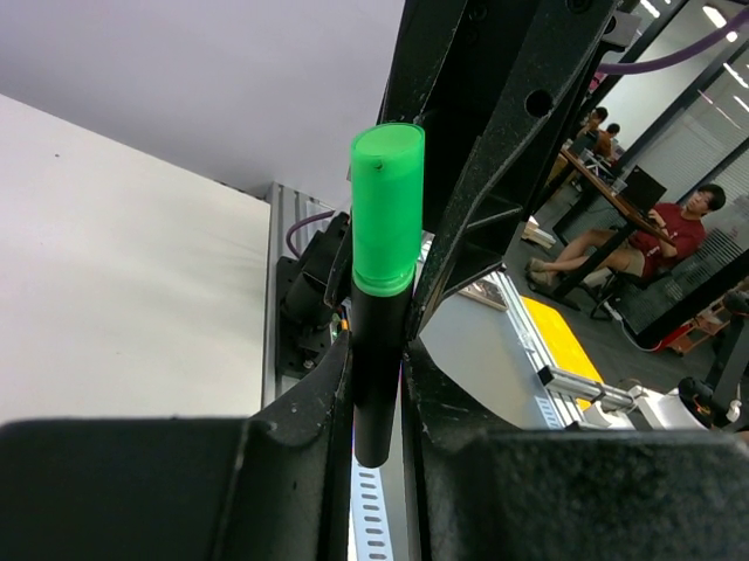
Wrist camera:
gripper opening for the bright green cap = 1.5 cm.
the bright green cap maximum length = 3.9 cm.
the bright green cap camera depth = 8.8 cm.
